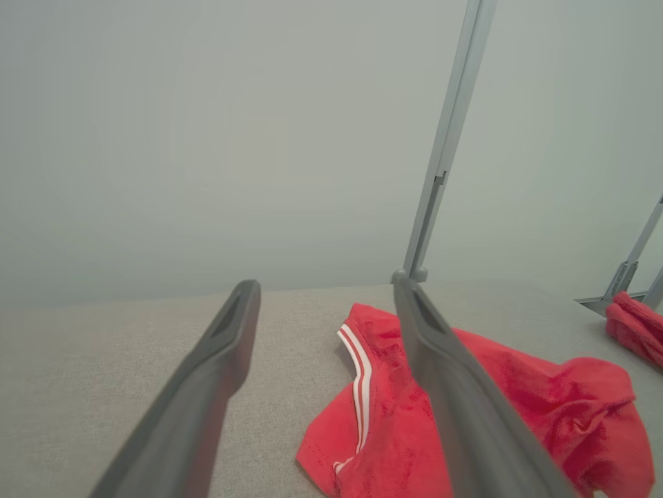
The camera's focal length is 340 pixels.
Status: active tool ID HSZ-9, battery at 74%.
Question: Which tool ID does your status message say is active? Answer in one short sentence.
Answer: The active tool ID is HSZ-9.

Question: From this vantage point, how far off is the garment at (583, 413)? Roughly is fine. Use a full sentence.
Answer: The garment at (583, 413) is at a depth of 19 cm.

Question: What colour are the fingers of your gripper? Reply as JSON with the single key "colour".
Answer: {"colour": "grey"}

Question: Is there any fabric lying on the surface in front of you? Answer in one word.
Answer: Yes

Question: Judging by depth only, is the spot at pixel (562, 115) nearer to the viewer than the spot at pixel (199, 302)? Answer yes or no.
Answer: no

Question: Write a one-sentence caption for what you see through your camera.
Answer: A crumpled red garment with white stripes lies on a pale surface beyond two gripper fingers.

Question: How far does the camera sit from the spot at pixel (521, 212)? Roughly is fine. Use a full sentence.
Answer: The distance between the lens and the spot at pixel (521, 212) is 96 cm.

